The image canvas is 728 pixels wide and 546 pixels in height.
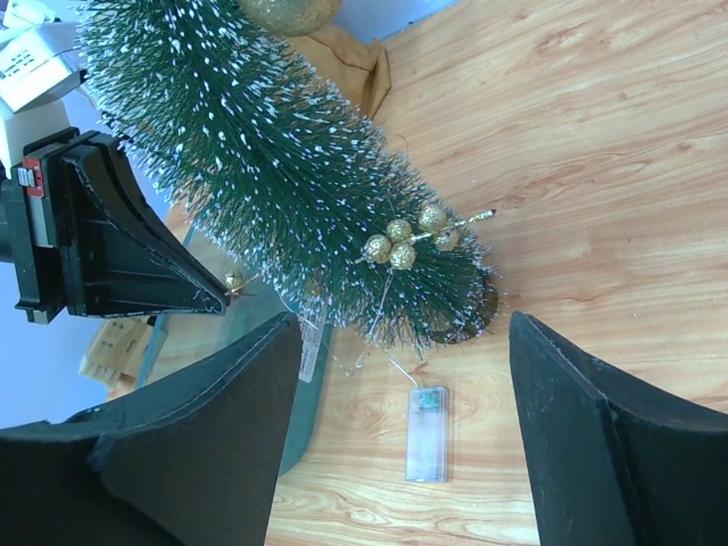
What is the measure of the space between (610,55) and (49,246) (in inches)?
19.27

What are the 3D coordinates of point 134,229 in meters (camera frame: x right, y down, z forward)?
(-0.130, -0.025, 0.290)

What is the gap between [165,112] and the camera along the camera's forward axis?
190 millimetres

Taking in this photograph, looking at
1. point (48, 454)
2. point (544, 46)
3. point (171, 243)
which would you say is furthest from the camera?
point (544, 46)

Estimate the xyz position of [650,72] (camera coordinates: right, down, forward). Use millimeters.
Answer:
(261, -183, 421)

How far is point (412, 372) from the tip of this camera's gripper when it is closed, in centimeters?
32.0

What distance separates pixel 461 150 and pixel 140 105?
1.310 ft

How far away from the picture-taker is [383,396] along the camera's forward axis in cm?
46.8

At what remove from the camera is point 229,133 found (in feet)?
0.65

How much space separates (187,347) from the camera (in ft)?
2.36

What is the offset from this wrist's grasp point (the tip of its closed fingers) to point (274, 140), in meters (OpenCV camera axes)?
(-0.043, -0.072, 0.055)

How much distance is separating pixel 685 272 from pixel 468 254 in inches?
6.33

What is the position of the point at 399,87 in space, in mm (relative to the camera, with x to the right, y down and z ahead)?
(49, -249, 649)

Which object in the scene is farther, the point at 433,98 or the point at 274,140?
the point at 433,98

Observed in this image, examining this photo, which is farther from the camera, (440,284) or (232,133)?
(440,284)

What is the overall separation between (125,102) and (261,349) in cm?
12.5

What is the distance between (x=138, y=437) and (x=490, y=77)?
22.34 inches

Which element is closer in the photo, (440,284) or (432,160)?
(440,284)

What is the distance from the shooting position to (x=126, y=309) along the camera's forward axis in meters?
0.31

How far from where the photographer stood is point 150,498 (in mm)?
68

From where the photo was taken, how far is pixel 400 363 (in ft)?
1.54

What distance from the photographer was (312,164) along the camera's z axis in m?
0.22

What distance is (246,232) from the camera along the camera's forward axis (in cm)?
23.4

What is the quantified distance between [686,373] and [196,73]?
341 mm

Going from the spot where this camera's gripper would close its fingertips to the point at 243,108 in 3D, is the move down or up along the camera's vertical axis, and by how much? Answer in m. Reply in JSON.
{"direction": "up", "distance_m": 0.081}

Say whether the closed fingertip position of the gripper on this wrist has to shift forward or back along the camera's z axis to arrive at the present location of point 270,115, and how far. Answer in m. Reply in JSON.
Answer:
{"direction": "forward", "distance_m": 0.048}

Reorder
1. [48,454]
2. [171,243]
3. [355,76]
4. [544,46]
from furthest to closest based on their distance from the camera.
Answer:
[355,76] → [544,46] → [171,243] → [48,454]
